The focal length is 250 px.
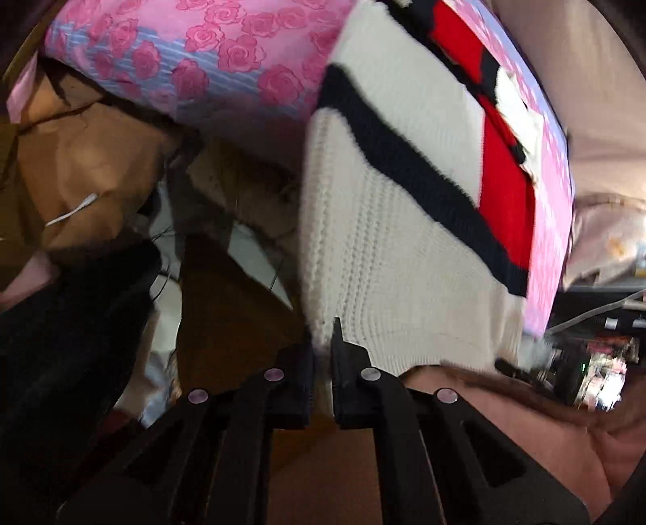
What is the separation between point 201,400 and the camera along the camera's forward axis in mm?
62

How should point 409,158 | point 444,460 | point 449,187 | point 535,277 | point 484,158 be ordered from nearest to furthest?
point 444,460, point 409,158, point 449,187, point 484,158, point 535,277

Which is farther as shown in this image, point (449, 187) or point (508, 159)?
point (508, 159)

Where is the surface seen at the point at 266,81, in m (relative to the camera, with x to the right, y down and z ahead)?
(-0.039, -0.127, 0.137)

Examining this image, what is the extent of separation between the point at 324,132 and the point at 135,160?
1.220 ft

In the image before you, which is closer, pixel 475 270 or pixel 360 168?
pixel 360 168

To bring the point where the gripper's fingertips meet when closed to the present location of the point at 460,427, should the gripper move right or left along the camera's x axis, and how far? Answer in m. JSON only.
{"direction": "right", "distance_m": 0.039}

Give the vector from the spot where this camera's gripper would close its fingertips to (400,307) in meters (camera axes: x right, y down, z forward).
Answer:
(0.060, 0.000, 0.052)

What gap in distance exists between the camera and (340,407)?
0.068m

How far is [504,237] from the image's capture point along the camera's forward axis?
0.294 metres

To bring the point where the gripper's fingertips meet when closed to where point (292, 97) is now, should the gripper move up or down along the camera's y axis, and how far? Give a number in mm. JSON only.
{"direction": "up", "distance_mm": 151}

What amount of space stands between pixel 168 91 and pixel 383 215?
7.35 inches

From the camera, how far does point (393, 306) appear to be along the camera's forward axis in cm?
17.8

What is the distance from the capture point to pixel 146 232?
71.2 cm

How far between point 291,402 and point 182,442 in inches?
1.43

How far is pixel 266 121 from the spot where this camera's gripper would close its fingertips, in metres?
0.146

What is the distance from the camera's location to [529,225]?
0.342 meters

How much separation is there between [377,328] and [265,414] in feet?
0.390

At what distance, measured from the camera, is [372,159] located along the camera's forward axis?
0.513 ft

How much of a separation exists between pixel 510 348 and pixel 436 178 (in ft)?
0.969

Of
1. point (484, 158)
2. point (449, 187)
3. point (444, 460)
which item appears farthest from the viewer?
point (484, 158)

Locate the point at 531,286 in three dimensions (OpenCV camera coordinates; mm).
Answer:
(456, 52, 396)

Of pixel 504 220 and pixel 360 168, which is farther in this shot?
pixel 504 220

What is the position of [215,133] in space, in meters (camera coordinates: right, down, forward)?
(-0.089, -0.108, 0.175)

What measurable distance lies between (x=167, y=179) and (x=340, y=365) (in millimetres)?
914

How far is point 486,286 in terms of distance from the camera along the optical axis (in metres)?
0.273

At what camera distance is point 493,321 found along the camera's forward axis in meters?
0.293
